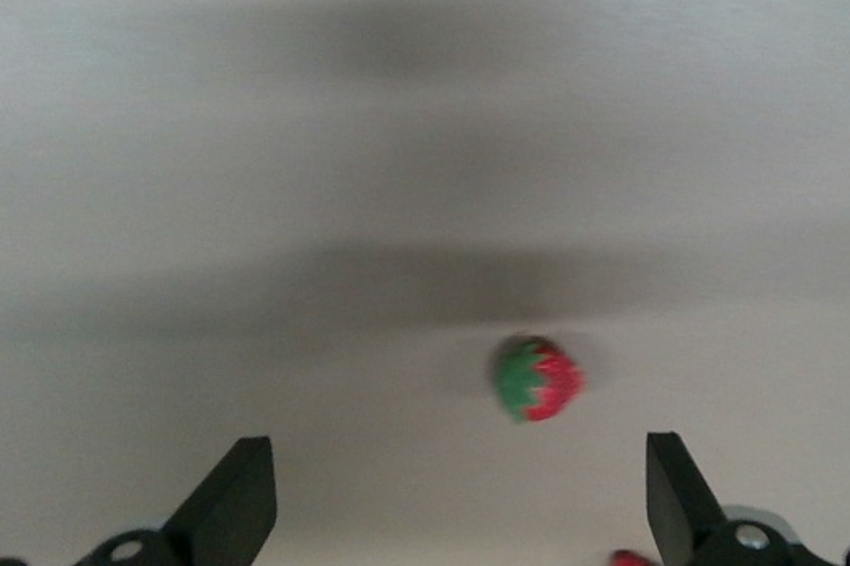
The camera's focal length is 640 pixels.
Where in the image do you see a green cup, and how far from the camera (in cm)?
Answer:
I don't see any green cup in this image.
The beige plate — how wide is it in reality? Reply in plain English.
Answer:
This photo doesn't show any beige plate.
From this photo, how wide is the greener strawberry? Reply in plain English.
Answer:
The greener strawberry has a width of 3.7 centimetres.
